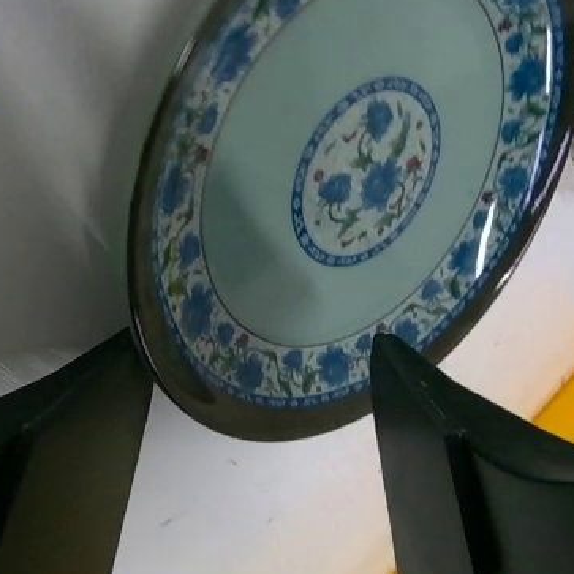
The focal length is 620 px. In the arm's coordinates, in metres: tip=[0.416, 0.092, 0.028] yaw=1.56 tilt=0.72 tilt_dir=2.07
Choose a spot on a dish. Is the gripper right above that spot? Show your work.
Dish: pixel (356, 147)
Where the gripper would land: (226, 316)
Offset right in the picture ≈ 0.042 m
Offset up in the picture ≈ 0.035 m
Picture right, in the arm's axes = (cos(yaw), sin(yaw)) = (cos(1.56), sin(1.56)) = (0.011, 1.000)
Picture up, in the arm's axes = (-sin(yaw), cos(yaw)) = (-1.000, 0.011)
Move = offset right × picture right + offset up × picture up = 0.042 × (0.011, 1.000) + 0.035 × (-1.000, 0.011) = (-0.035, 0.042) m
New position = tip + move = (0.416, 0.092) + (-0.035, 0.042) = (0.381, 0.134) m
Length of the move = √((-0.035)² + 0.042²) = 0.055 m
Lined up (within 0.02 m)? 0.055 ≥ 0.02, so no
